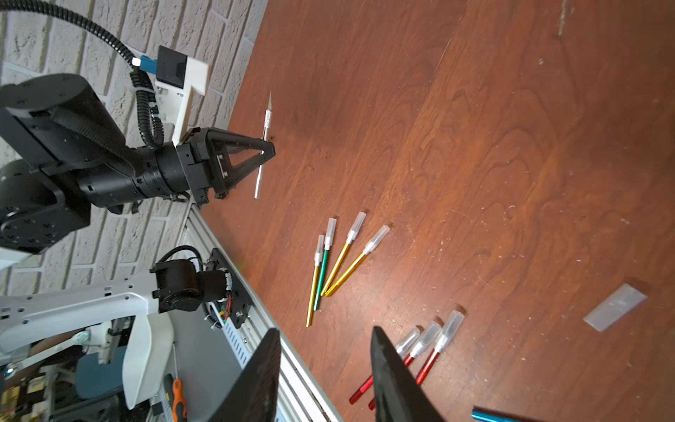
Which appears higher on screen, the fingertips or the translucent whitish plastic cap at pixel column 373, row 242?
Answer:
The translucent whitish plastic cap at pixel column 373, row 242
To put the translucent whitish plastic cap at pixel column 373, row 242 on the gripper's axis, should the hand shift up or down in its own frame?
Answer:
Down
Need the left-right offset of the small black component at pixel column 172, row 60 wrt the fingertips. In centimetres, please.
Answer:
16.1 centimeters left
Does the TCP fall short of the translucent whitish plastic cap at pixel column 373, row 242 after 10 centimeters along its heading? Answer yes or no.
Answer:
Yes
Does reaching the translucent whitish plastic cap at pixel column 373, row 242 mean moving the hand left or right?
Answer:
Right
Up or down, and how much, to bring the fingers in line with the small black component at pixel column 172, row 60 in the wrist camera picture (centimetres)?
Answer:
10.5 centimeters up
